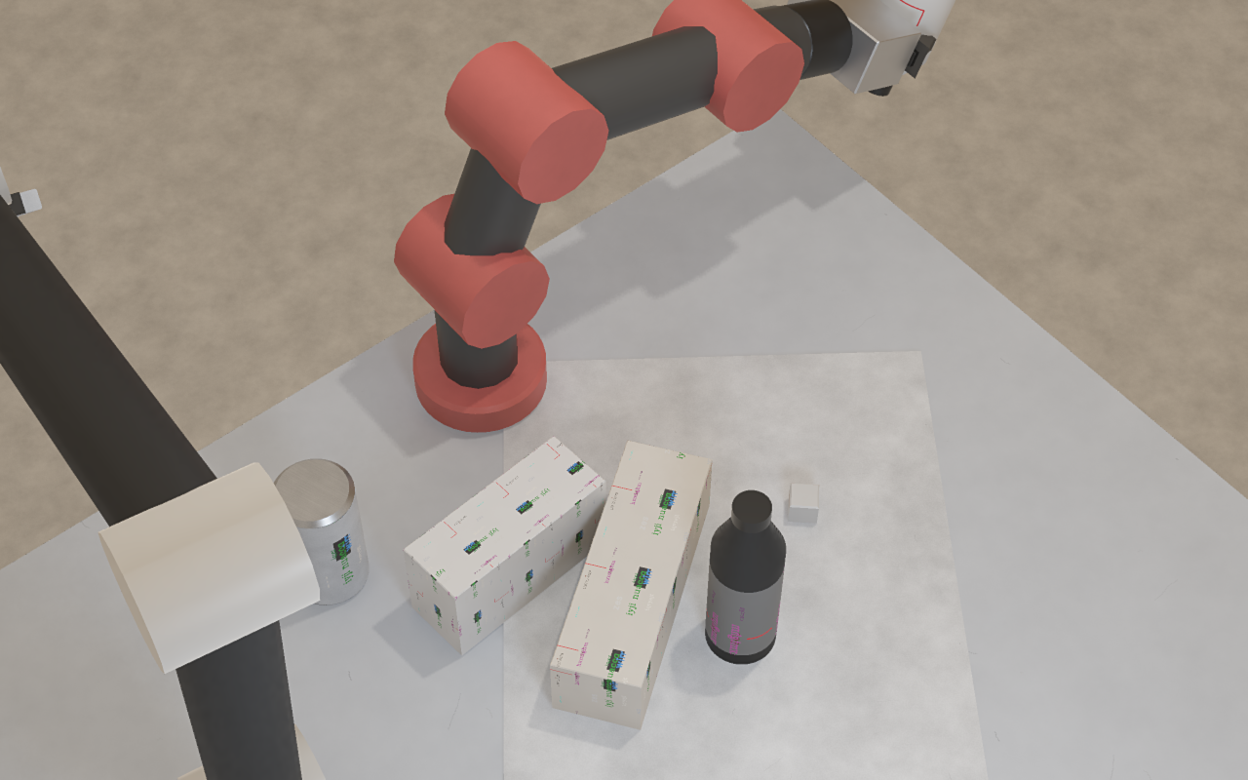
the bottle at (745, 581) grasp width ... 0.06 m
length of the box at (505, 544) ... 0.18 m
